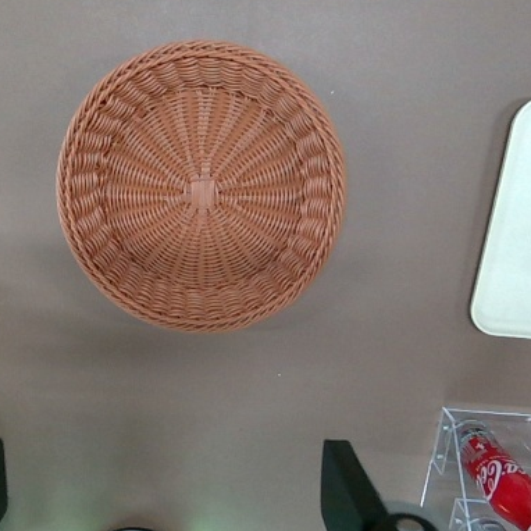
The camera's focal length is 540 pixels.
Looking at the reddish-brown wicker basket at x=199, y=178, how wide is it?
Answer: About 28.8 cm, judging by the image.
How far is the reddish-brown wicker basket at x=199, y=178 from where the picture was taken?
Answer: Roughly 58.2 cm from the viewpoint.
